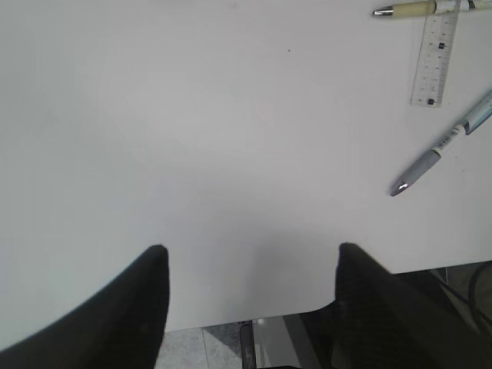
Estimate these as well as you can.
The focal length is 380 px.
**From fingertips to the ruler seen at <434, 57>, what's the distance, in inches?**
around 12.6 in

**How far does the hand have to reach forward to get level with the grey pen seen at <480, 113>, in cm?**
around 24.7 cm

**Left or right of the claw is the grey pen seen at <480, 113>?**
right

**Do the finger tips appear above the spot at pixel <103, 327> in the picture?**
yes

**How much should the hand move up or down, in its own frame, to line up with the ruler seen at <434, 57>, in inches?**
1.8 in up

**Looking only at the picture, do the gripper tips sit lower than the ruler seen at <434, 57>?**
yes

